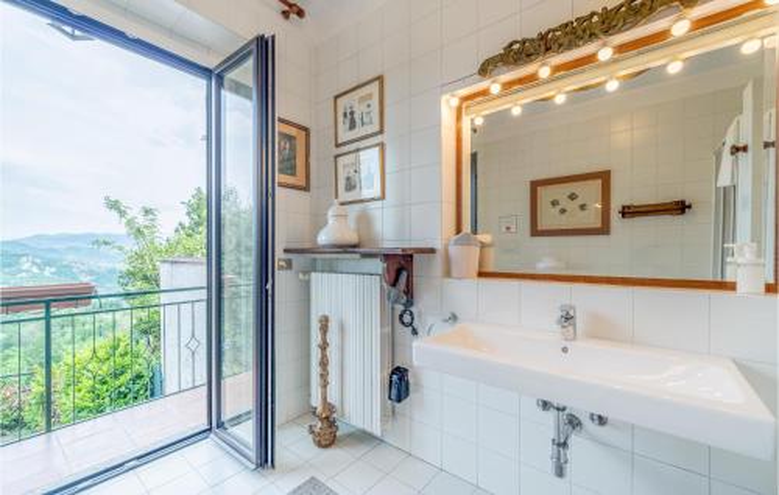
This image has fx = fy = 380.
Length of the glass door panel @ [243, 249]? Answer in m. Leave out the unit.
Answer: 1.97
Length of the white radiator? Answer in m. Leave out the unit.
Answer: 0.74
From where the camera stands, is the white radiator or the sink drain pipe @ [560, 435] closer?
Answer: sink drain pipe
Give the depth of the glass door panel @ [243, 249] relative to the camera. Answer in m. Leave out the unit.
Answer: 1.84
